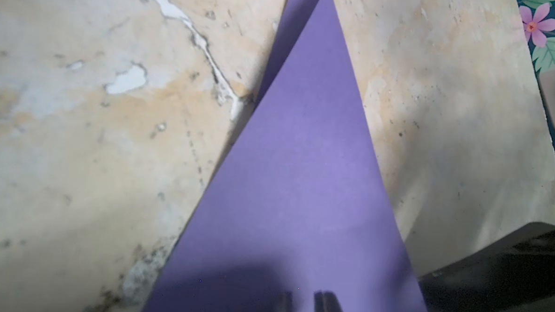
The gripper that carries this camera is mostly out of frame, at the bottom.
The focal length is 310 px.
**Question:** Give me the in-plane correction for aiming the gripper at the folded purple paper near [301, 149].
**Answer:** left by 0.3 centimetres and up by 3.1 centimetres

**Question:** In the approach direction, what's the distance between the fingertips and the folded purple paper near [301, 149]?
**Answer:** about 3.7 centimetres

